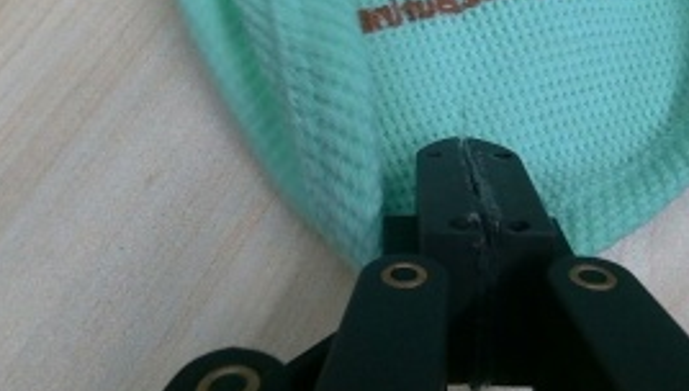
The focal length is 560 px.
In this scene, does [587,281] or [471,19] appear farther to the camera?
[471,19]

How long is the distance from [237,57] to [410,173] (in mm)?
36

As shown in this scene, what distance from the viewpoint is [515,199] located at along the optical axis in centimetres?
8.1

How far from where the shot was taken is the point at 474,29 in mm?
100

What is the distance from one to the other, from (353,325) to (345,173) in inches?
1.28

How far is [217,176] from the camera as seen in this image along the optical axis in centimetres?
11.6

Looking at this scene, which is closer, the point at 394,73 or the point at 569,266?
the point at 569,266

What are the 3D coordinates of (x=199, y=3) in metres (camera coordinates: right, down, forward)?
(-0.026, -0.034, 0.102)

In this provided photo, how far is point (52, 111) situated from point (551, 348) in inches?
4.08

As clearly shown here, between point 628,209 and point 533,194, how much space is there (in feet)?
0.08

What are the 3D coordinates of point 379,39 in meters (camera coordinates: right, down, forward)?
(0.006, -0.028, 0.099)

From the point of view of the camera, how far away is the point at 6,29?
122 millimetres

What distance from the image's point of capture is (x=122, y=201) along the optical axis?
0.374 feet

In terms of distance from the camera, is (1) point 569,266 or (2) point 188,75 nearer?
(1) point 569,266

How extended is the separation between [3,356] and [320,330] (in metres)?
0.06

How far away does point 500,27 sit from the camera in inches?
3.95

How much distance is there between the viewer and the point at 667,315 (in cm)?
6.0

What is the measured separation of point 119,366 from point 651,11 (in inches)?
4.86

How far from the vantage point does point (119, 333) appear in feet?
0.35

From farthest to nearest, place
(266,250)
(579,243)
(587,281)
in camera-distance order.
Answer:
1. (266,250)
2. (579,243)
3. (587,281)

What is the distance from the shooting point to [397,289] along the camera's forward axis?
69 mm

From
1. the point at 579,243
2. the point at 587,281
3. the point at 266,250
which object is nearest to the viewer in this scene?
the point at 587,281

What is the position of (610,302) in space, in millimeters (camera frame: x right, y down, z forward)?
(31, 13, 63)
